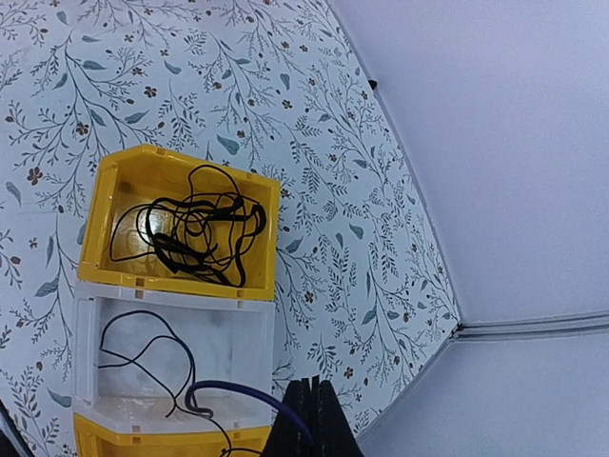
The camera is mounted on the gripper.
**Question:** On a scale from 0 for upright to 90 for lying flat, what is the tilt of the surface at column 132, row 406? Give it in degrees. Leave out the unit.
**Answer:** 1

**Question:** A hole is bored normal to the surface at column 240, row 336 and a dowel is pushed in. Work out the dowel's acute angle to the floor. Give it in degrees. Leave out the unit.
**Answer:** 3

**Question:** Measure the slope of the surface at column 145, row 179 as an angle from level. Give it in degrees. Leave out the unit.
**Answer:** 85

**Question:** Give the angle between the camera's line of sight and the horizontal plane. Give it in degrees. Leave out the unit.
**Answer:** 53

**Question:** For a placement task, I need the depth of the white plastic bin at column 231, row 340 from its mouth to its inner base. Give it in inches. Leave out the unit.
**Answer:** 3.0

